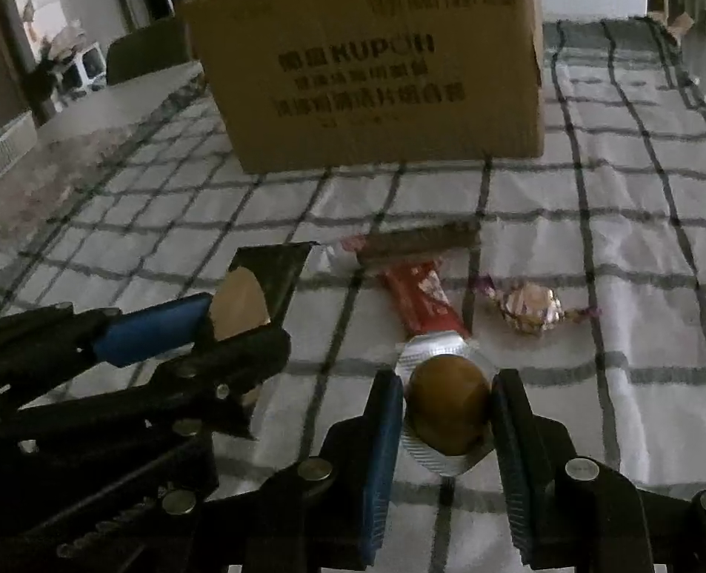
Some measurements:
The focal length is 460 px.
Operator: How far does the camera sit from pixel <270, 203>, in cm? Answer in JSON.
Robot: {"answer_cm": 31.9}
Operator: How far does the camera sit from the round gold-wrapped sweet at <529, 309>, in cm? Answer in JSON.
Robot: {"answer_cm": 17.7}
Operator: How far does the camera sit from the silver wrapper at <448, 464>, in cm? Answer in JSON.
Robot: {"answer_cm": 11.5}
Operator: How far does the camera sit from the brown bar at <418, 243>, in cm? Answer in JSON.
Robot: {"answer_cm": 22.8}
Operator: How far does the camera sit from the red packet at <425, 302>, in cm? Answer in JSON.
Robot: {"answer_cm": 19.3}
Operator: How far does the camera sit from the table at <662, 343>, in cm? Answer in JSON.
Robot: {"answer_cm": 15.9}
